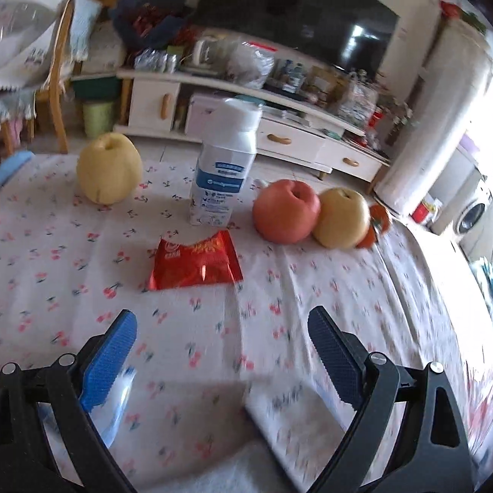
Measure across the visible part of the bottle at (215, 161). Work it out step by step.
Physical size ≈ 4.9 cm
Edges: (198, 157), (249, 169)
Apparent size = √((249 - 198)² + (169 - 157)²) = 52 px
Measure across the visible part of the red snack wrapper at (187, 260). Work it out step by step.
Physical size ≈ 7.4 cm
Edges: (154, 263), (236, 256)
Apparent size = √((236 - 154)² + (263 - 256)²) = 82 px
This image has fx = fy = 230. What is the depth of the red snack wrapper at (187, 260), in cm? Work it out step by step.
Depth = focal length · physical size / apparent size = 230 · 7.4 / 82 = 20.8 cm
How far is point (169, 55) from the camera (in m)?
0.819
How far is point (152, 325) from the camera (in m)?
0.174
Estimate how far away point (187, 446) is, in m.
0.118
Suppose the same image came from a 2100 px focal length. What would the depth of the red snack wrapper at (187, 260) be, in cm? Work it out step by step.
Depth = focal length · physical size / apparent size = 2100 · 7.4 / 82 = 189.5 cm
